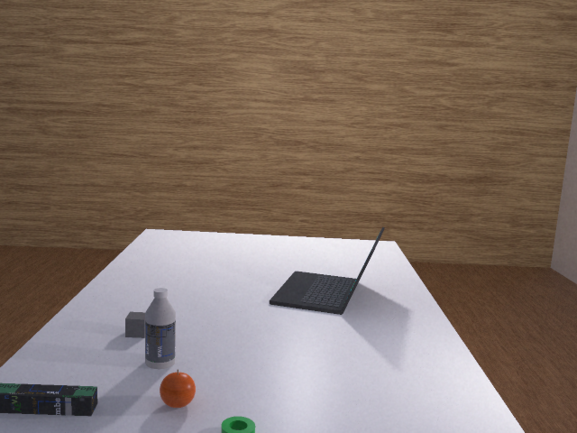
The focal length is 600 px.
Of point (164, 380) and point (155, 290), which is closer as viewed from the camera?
point (164, 380)

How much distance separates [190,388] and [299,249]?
124.0 cm

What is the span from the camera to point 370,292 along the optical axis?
186.7 cm

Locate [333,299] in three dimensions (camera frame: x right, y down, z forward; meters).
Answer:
(0.129, 0.240, 1.752)

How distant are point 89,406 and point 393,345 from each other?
0.737 meters

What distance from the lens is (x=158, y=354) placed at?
1.280m

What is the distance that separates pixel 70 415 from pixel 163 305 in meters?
0.289

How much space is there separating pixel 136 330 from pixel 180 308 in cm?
22.0

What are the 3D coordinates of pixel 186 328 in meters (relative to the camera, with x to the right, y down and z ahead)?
(-0.259, 0.285, 1.510)

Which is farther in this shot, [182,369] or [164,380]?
[182,369]

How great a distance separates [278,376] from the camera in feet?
4.225

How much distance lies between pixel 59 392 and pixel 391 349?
2.509 ft

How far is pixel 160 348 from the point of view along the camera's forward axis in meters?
1.278

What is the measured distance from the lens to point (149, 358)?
1288 mm

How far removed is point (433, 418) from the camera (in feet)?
3.810

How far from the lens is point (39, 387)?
1107mm

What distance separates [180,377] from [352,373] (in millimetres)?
395

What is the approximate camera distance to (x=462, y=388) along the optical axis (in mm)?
1287

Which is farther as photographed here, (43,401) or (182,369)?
(182,369)

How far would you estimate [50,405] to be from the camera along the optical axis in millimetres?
1081

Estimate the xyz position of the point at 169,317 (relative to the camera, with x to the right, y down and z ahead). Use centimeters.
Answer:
(-25.5, 21.7, 127.3)
